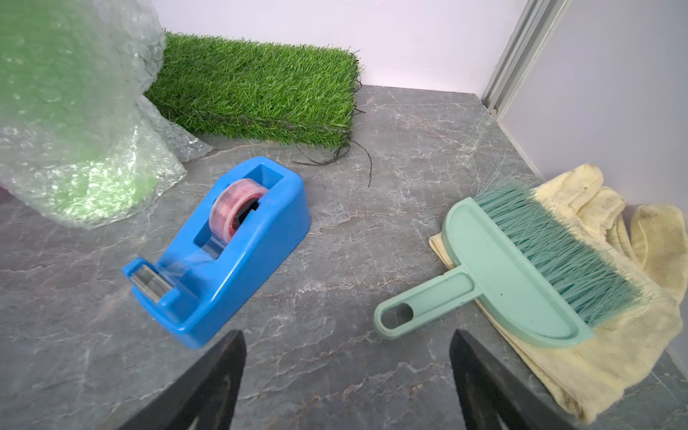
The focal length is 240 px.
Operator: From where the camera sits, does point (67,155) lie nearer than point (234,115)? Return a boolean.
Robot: true
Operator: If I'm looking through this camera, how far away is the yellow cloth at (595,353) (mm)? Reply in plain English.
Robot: The yellow cloth at (595,353) lies at roughly 151mm from the camera.
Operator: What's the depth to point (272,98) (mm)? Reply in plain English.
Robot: From where the picture was taken, point (272,98) is about 261mm away.
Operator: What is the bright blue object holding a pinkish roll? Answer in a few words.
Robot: A tape dispenser.
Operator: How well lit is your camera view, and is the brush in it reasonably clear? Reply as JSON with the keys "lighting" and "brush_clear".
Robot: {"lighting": "bright", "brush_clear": true}
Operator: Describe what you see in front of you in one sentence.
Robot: A grey marbled surface holds a blue tape dispenser, a pale green brush resting on cream-coloured cloth or gloves, a patch of artificial grass and something green in bubble wrap, with two dark gripper fingers at the bottom edge.
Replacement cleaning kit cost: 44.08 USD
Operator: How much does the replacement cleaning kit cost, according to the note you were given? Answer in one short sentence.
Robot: The replacement cleaning kit costs 44.08 USD.
